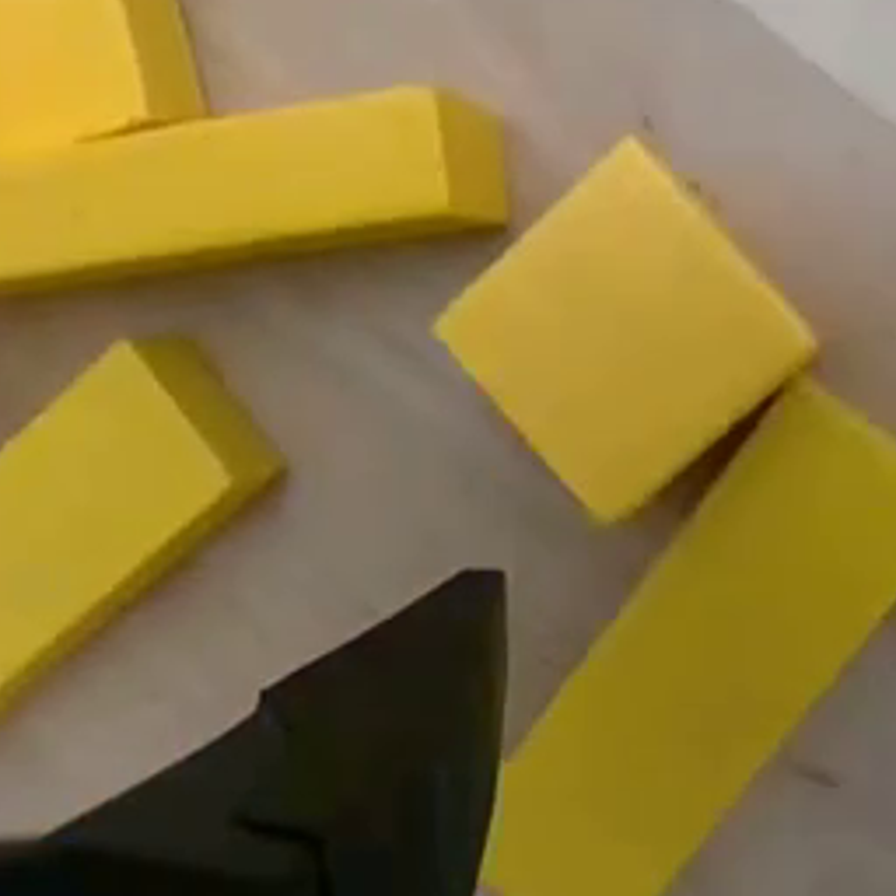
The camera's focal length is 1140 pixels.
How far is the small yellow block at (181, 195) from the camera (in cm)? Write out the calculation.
Real span ~ 1.6 cm
Endpoints: (172, 127), (191, 266)
Span in the image = sqrt((191 - 172)**2 + (266 - 127)**2) = 140 px
Depth = focal length * real span / span in the image = 1140 * 1.6 / 140 = 13.0 cm
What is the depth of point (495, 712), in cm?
9.6
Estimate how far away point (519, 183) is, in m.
0.151
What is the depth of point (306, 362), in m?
0.159
